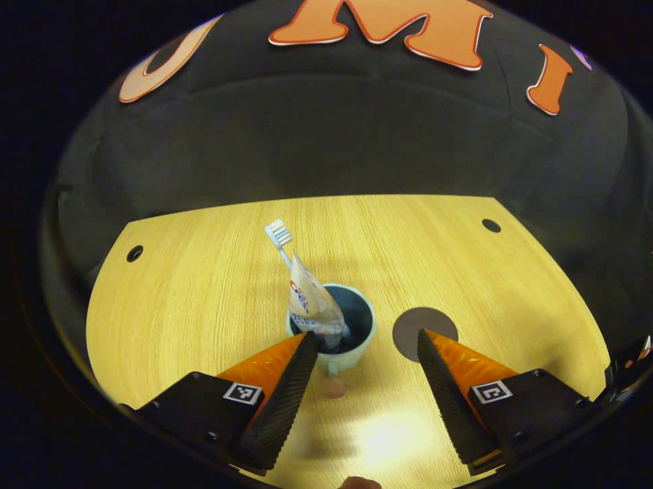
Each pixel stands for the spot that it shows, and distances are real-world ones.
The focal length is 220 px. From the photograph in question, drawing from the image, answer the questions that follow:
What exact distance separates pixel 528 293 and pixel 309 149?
0.519 meters

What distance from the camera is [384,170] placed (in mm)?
431

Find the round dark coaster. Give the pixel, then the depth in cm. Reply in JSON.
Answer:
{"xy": [416, 320], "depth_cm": 25.5}

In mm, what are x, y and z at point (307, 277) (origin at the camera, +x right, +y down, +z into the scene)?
(-14, 26, 150)

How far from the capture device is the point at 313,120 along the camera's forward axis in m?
0.336

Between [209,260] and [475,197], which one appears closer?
[209,260]

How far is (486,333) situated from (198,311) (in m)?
0.428

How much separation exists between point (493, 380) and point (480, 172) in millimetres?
556

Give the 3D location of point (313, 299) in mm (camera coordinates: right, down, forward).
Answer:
(-10, 44, 151)

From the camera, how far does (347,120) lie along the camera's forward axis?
33.7 cm

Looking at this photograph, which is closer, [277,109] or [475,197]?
[277,109]

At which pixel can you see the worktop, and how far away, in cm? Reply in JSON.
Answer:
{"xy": [204, 272], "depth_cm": 33.7}

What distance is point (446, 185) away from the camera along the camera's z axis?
45.9cm

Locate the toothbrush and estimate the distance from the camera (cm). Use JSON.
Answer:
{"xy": [279, 241], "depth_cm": 17.4}

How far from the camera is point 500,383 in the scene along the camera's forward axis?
0.165ft

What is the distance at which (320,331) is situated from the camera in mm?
164

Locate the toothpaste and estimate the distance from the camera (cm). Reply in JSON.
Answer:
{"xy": [313, 301], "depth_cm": 15.1}

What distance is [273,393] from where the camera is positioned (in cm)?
7.4

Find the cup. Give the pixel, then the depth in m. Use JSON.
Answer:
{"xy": [356, 353], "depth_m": 0.162}

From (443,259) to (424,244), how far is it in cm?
4.8

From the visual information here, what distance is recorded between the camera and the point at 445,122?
324 millimetres
